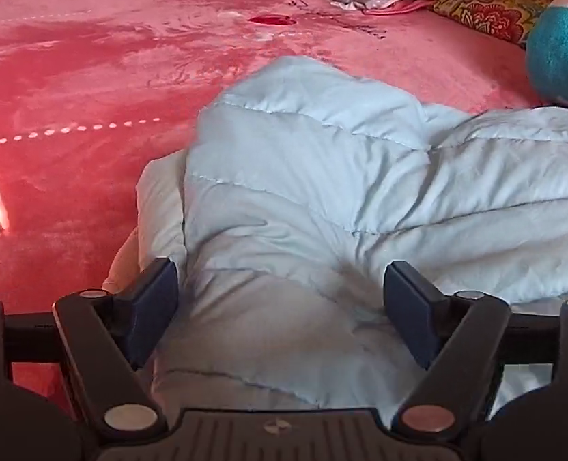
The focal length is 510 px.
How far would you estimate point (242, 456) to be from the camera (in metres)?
0.061

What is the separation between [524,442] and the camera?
0.057 m

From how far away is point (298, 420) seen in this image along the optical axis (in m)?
0.067

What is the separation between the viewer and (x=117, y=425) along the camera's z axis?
0.064 metres

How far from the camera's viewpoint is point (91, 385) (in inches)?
2.89

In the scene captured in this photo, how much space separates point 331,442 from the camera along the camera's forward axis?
6.3 centimetres

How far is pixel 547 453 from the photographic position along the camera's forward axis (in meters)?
0.055
